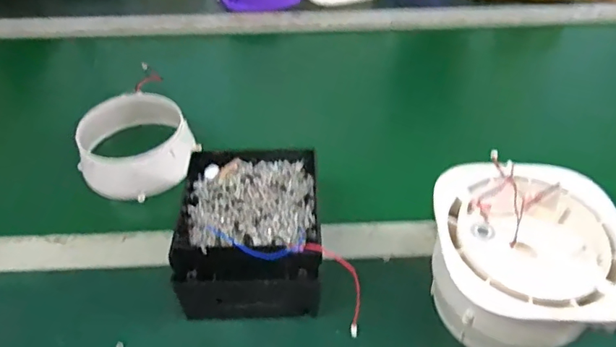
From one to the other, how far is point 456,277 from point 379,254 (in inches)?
4.97

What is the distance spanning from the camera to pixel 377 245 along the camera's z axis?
468mm

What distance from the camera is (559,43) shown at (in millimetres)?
1054

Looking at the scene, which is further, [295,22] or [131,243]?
[295,22]

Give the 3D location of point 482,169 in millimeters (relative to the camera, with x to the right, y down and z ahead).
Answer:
(144, -3, 403)

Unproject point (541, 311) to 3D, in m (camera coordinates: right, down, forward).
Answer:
(0.156, 0.092, 0.326)

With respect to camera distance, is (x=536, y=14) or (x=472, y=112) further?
(x=472, y=112)

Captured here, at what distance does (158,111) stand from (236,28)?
24.9 centimetres

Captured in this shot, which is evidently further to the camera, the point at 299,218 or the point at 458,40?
the point at 458,40

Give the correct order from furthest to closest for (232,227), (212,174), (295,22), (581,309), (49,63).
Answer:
1. (49,63)
2. (295,22)
3. (212,174)
4. (232,227)
5. (581,309)

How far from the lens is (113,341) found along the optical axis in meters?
0.407

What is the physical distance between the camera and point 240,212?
1.364 ft

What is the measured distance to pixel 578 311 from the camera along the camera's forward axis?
1.063ft

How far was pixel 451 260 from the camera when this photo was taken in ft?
1.153

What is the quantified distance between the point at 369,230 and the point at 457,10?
485 mm

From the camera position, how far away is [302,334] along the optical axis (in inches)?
15.90

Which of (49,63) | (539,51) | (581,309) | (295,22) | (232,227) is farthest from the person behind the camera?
(539,51)

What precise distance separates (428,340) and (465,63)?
2.780 feet

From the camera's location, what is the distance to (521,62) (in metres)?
1.086

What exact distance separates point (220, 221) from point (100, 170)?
18.2cm

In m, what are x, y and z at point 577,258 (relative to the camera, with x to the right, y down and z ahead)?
(0.198, 0.063, 0.360)

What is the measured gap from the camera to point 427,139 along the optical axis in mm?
1196

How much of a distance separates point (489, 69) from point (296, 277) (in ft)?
2.937
